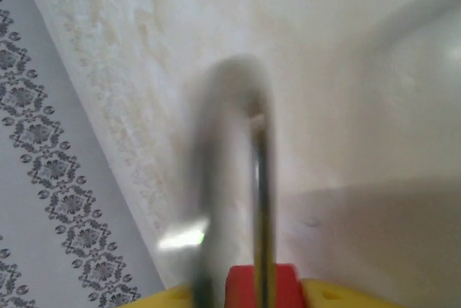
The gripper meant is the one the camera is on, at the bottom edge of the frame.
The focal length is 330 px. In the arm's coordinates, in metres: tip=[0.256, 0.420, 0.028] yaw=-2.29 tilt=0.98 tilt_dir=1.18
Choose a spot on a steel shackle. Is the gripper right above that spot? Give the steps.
Steel shackle: pixel (263, 185)
Spot straight below the gripper: (304, 262)
Offset right in the picture ≈ -0.022 m
Offset up in the picture ≈ 0.017 m
Picture right, in the arm's axes = (cos(yaw), sin(yaw)) = (cos(-2.29), sin(-2.29)) = (-0.659, -0.752)
Picture up, in the arm's axes = (-sin(yaw), cos(yaw)) = (0.752, -0.659)
Move = offset right × picture right + offset up × picture up = -0.022 × (-0.659, -0.752) + 0.017 × (0.752, -0.659) = (0.027, 0.005) m
New position = tip + move = (0.256, 0.420) + (0.027, 0.005) = (0.283, 0.425) m
Length of the move = √(0.027² + 0.005²) = 0.027 m
Lined up (within 0.02 m)? 0.027 ≥ 0.02, so no
